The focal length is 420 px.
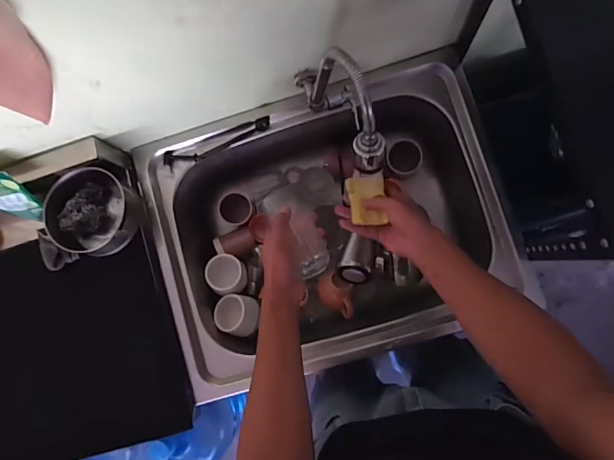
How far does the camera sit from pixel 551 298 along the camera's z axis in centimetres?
143.8

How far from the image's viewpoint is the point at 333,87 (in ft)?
2.20

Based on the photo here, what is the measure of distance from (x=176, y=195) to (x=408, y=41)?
49.3cm

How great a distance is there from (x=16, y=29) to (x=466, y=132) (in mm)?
655

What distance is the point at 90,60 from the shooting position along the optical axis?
50.7 centimetres

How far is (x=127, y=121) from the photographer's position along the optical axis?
712 millimetres

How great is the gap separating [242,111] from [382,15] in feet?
0.96

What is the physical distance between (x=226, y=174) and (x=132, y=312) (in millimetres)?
351

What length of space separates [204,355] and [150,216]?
27.1 cm

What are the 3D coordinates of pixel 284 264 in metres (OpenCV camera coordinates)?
(-0.031, 0.048, 0.594)

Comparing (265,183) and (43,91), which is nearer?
(43,91)

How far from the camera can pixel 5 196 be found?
701 millimetres

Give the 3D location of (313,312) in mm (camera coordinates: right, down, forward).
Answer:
(14, 177, 900)

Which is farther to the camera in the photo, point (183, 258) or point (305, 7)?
point (183, 258)

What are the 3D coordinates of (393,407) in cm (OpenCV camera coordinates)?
(12.5, 25.6, 60.5)

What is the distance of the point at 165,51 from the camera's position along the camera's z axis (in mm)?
545

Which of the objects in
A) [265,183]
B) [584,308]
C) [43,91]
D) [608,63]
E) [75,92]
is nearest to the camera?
[43,91]

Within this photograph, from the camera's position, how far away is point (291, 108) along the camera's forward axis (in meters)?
0.76

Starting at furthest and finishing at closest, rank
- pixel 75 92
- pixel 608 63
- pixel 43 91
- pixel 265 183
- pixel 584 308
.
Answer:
pixel 584 308 → pixel 265 183 → pixel 608 63 → pixel 75 92 → pixel 43 91

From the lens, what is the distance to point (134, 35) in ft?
1.62

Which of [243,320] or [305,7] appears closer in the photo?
[305,7]

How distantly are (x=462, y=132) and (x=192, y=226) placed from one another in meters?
0.54

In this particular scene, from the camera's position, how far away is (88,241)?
0.76 metres
